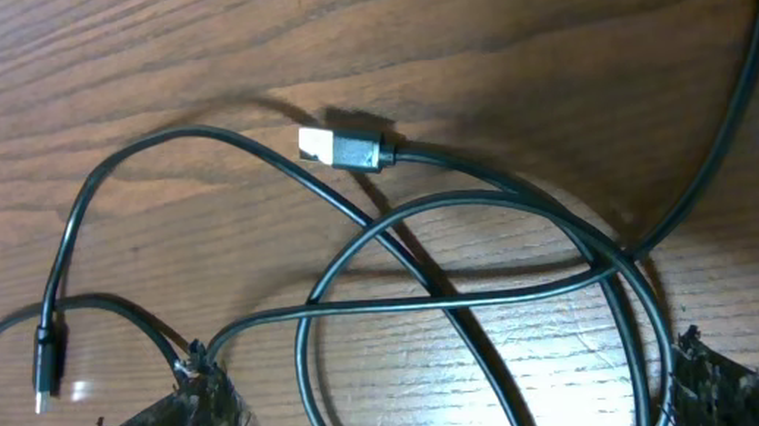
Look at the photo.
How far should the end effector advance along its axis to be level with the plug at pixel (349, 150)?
3.5 inches

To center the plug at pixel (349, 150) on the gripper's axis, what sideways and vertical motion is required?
left: 1.3 inches, then up: 1.1 inches

